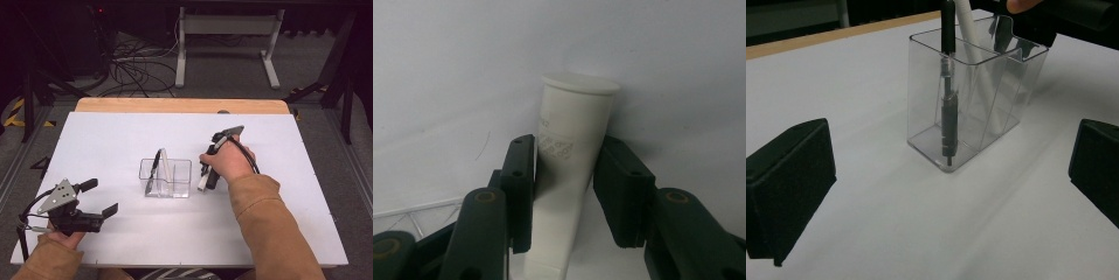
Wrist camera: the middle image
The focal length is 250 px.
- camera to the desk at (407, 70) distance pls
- 10.7 cm.
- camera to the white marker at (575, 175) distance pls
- 7.8 cm.
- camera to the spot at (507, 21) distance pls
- 9.5 cm.
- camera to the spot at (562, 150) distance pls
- 7.5 cm.
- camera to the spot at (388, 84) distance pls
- 11.1 cm.
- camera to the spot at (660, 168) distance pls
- 10.5 cm.
